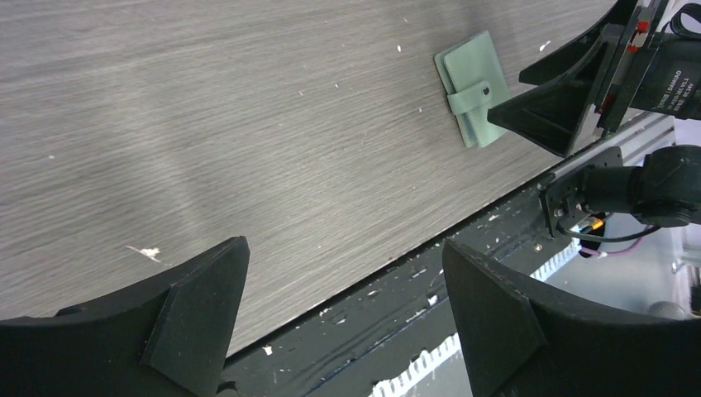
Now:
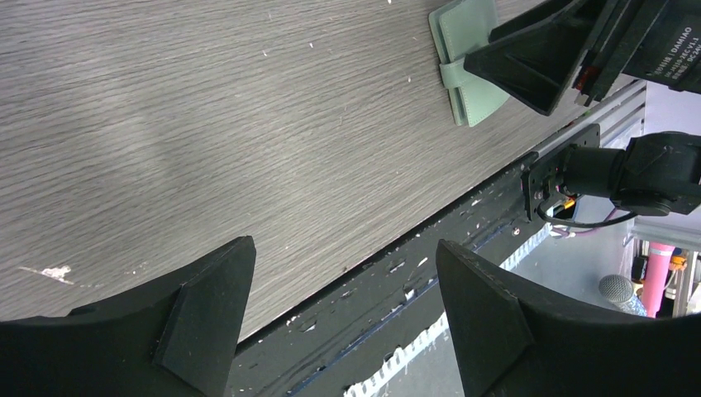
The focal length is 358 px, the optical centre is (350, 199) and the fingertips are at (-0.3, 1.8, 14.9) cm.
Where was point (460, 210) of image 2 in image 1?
[478, 224]
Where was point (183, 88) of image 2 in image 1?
[241, 119]
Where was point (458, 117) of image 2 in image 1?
[467, 139]
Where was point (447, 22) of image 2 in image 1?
[451, 61]
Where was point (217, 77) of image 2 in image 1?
[266, 111]
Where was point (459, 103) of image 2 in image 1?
[467, 127]
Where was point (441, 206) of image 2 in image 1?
[458, 219]
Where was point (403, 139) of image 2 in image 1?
[418, 159]
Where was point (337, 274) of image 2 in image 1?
[364, 274]
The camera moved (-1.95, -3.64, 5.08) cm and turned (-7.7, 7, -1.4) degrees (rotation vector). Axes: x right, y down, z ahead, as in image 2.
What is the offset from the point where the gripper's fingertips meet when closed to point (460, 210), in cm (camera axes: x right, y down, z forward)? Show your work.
Same point in image 1: (478, 224)
Lens distortion: small
Corrected for the turn = (478, 224) rotated by (7.7, -7, 1.4) degrees = (430, 178)
Shift in y = 178 − 210 = -32 px
Pixels from centre = 178 − 199 = -21 px
Depth = (focal length × move down − pixels from centre × move ahead) ÷ shift = (358 × (-3.64) − (-21) × 5.08) ÷ (-32) = (-1303.12 − (-106.68)) ÷ (-32) = -1196.44 ÷ (-32) = 37.4 cm
Right of the camera = (x − centre x) × depth ÷ focal length = (460 − 350) × 37.4 ÷ 358 = 11.5 cm
Down from the camera = (y − centre y) × depth ÷ focal length = (210 − 199) × 37.4 ÷ 358 = 1.1 cm
From the fingertips = (right, down, depth) − fingertips = (11.5, 1.1, 37.4) − (-0.3, 1.8, 14.9) = (11.8, -0.7, 22.5) cm
Between the fingers? no
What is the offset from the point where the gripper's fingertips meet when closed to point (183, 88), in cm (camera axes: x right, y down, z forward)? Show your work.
Same point in image 1: (241, 119)
Lens distortion: small
Corrected for the turn = (241, 119) rotated by (7.7, -7, 1.4) degrees = (188, 58)
Shift in y = 58 − 88 = -30 px
Pixels from centre = 58 − 199 = -141 px
Depth = (focal length × move down − pixels from centre × move ahead) ÷ shift = (358 × (-3.64) − (-141) × 5.08) ÷ (-30) = (-1303.12 − (-716.28)) ÷ (-30) = -586.84 ÷ (-30) = 19.6 cm
Right of the camera = (x − centre x) × depth ÷ focal length = (183 − 350) × 19.6 ÷ 358 = -9.1 cm
Down from the camera = (y − centre y) × depth ÷ focal length = (88 − 199) × 19.6 ÷ 358 = -6.1 cm
From the fingertips = (right, down, depth) − fingertips = (-9.1, -6.1, 19.6) − (-0.3, 1.8, 14.9) = (-8.8, -7.9, 4.7) cm
Between the fingers? no
